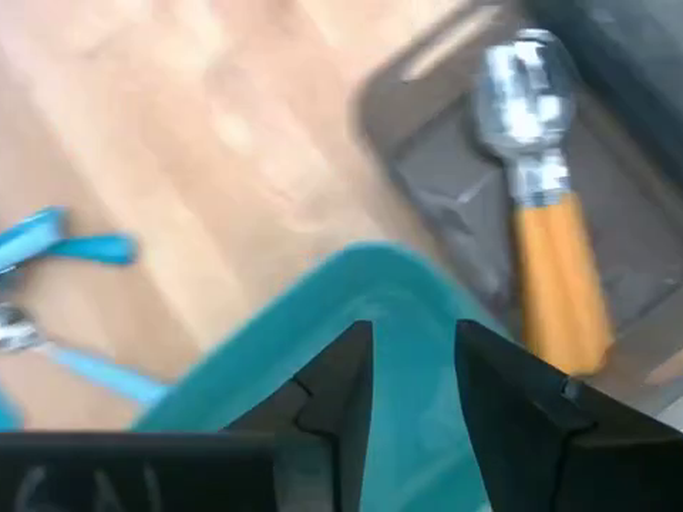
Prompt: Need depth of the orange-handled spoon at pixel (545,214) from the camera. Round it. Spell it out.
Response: Ten inches

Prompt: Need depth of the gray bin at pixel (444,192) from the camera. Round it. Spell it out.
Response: Eleven inches

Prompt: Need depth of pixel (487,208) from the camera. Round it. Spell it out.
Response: Eleven inches

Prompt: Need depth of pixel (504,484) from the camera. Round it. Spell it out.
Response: Three inches

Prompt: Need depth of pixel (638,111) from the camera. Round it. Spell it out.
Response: Ten inches

